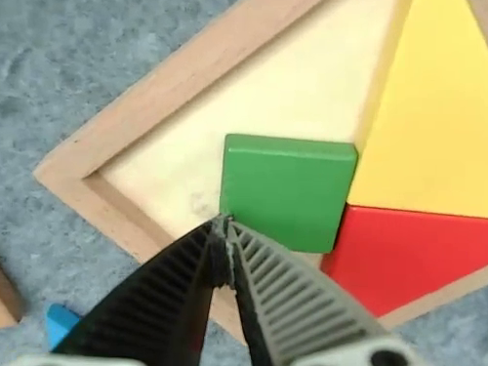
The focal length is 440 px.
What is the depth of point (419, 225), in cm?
13.0
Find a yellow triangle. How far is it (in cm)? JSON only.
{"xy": [446, 106], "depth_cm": 11.0}
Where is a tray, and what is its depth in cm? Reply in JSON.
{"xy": [183, 68], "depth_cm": 10.4}
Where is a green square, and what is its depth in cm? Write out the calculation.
Location: (285, 189)
Endpoints: (220, 188), (346, 199)
Span in pixels = √((346 − 220)² + (199 − 188)²) = 126 px
True span ≈ 3.5 cm
Distance = focal length × true span ÷ span in pixels = 440 × 3.5 ÷ 126 = 12.2 cm
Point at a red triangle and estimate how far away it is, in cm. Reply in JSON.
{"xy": [426, 249], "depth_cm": 13.5}
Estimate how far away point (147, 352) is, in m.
0.082
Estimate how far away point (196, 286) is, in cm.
10.2
